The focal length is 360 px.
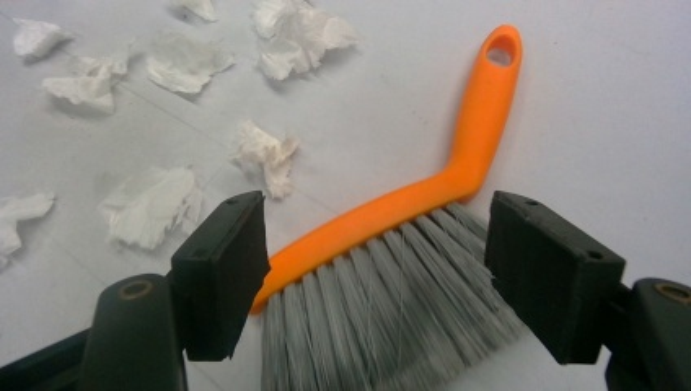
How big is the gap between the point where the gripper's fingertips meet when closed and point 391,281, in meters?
0.047

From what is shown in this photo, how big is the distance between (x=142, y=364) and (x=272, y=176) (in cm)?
13.7

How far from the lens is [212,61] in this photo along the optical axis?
22.5cm

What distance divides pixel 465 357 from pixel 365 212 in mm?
71

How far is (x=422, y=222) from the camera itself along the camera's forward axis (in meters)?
0.156

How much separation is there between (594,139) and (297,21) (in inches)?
6.85

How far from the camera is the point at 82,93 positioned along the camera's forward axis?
0.691 feet

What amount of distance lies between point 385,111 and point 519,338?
130mm

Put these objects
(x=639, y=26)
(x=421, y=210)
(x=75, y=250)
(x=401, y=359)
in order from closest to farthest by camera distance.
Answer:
(x=401, y=359) < (x=421, y=210) < (x=75, y=250) < (x=639, y=26)

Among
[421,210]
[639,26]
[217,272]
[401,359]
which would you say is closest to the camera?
[217,272]

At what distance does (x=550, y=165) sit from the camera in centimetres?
18.0

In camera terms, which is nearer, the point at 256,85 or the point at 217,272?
the point at 217,272

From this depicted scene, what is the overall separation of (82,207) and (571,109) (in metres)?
0.273

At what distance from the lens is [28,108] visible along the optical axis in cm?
22.7

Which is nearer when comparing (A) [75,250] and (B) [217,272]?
(B) [217,272]

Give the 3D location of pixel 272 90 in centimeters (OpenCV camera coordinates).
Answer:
(-4.3, -6.3, 21.4)

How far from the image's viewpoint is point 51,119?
22.1cm

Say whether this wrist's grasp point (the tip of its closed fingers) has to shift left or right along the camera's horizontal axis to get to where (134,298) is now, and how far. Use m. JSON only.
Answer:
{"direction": "left", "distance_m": 0.047}

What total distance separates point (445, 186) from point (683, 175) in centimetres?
12.1

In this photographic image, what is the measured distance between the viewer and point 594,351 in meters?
0.069

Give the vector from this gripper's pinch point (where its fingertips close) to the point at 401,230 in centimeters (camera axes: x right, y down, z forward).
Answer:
(1.6, 0.9, 4.4)

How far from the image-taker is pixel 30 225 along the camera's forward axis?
0.190 m

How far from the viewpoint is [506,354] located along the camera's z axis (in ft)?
0.473

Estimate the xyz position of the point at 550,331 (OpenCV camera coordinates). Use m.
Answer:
(0.043, 0.028, 0.073)

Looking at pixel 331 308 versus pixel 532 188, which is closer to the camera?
pixel 331 308

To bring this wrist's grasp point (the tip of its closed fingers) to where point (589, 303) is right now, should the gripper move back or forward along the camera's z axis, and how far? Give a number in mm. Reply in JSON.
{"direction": "back", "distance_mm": 46}

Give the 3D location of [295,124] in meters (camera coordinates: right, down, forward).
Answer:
(-0.028, -0.040, 0.202)
